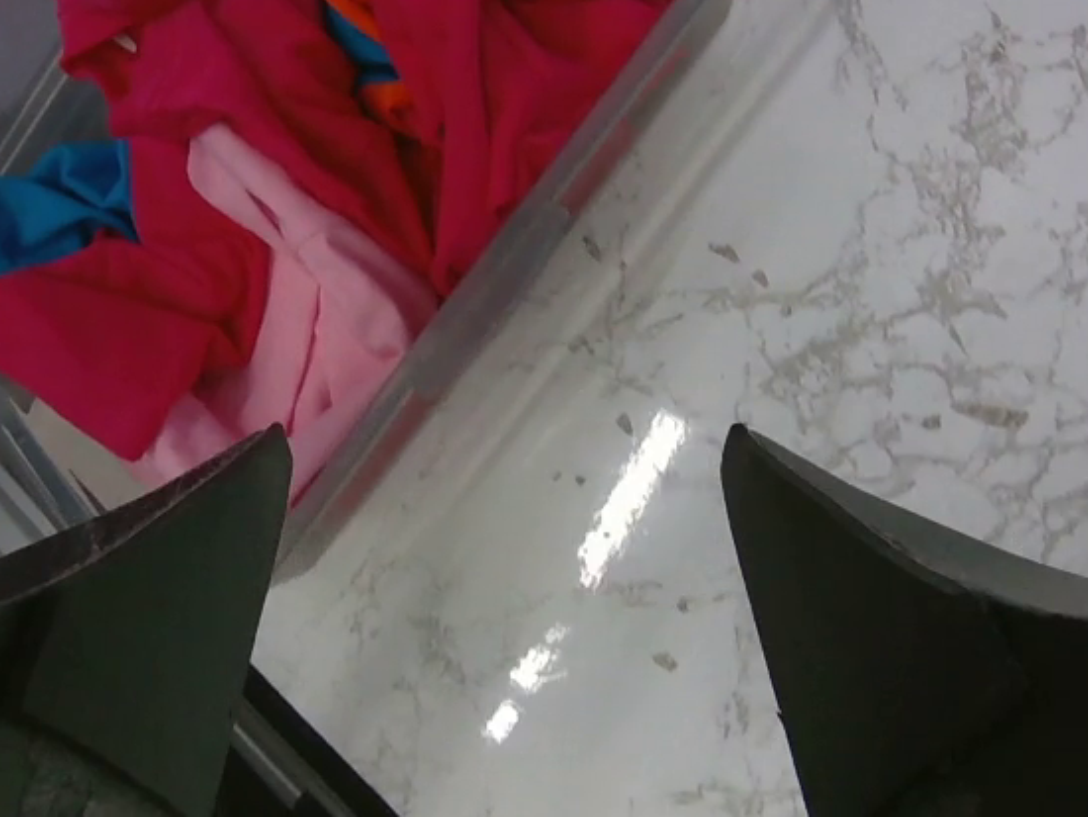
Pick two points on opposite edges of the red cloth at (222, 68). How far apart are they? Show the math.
Real size: about 10.1 cm
Endpoints: (111, 116), (324, 24)
Size in pixels = sqrt((324 - 111)^2 + (116 - 24)^2) = 232 px
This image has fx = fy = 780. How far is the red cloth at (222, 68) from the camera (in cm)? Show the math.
Distance = focal length * real size / size in pixels = 780 * 10.1 / 232 = 34.0 cm
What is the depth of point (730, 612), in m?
0.328
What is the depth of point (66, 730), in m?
0.077
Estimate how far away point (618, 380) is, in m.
0.365
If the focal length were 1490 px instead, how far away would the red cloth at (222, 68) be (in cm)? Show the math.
Distance = focal length * real size / size in pixels = 1490 * 10.1 / 232 = 64.9 cm
